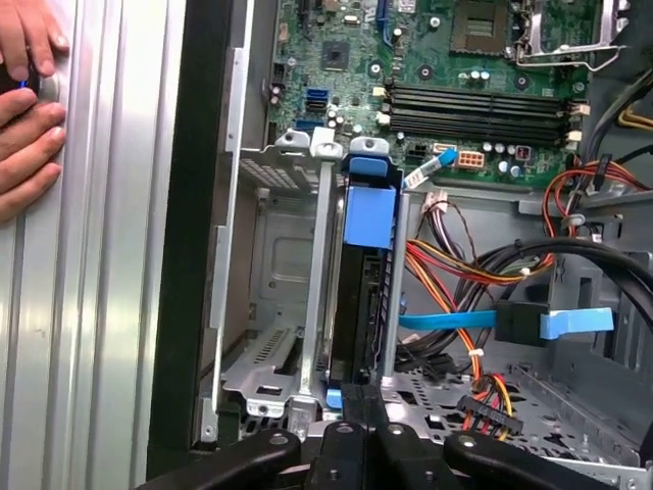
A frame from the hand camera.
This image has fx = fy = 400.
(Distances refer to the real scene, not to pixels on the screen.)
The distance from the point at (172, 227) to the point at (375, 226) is 0.09 m.
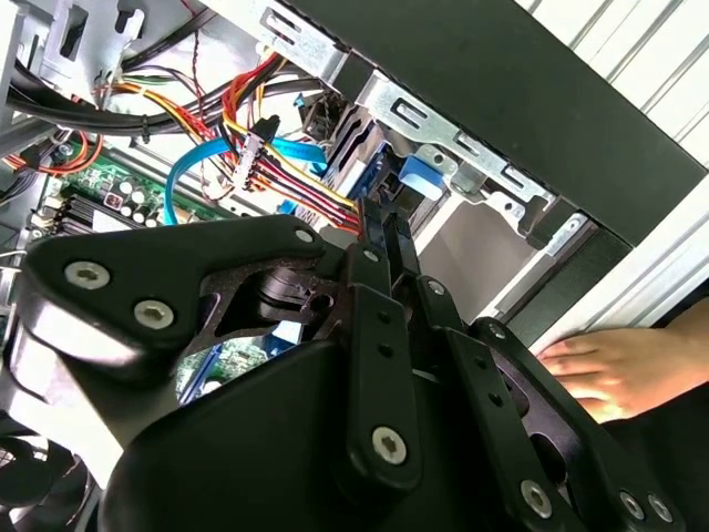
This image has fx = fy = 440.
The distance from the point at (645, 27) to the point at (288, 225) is 0.32 m.
